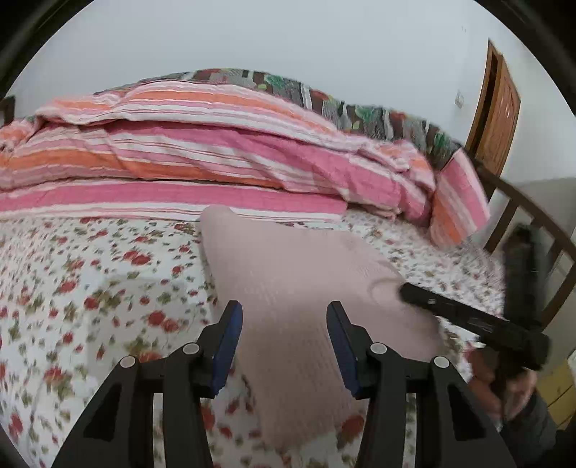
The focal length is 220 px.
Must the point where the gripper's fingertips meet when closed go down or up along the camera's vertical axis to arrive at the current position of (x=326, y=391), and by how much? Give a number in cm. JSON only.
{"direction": "down", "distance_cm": 6.2}

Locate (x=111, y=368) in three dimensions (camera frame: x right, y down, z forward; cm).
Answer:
(-13.8, 9.4, 11.7)

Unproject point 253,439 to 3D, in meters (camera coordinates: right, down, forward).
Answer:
(-0.022, 0.133, 0.112)

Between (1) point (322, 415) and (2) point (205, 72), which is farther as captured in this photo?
(2) point (205, 72)

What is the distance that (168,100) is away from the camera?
293mm

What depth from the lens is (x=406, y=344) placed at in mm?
161

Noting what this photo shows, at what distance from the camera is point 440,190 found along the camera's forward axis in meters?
0.526

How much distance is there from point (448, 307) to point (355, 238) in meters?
0.172

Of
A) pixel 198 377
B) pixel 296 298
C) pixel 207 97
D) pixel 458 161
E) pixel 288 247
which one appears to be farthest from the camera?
pixel 458 161

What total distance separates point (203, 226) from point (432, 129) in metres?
0.709

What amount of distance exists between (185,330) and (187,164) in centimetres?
30.1

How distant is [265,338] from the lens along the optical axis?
0.157m

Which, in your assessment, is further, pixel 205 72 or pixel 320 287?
pixel 205 72

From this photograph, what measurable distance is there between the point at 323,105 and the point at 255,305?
568 millimetres

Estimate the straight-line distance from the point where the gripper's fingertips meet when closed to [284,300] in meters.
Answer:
0.050

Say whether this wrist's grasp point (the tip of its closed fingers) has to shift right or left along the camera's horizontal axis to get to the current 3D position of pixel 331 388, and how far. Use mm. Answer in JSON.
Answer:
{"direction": "right", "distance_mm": 33}

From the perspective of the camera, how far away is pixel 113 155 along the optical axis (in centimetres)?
28.7

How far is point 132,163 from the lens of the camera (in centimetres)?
31.1

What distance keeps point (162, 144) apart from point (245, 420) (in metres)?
0.412

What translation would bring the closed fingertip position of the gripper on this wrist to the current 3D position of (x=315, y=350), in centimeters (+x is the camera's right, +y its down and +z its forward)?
(2.2, 3.7, 1.7)

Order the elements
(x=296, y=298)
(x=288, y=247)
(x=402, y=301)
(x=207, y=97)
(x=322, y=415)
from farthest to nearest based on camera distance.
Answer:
(x=207, y=97)
(x=288, y=247)
(x=402, y=301)
(x=296, y=298)
(x=322, y=415)

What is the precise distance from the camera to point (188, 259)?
25.9cm

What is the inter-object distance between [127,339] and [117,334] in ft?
0.040

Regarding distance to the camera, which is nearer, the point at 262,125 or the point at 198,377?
the point at 198,377

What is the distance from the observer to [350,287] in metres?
0.209

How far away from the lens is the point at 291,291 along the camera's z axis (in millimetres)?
190

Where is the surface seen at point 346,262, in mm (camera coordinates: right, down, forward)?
(70, 14, 245)
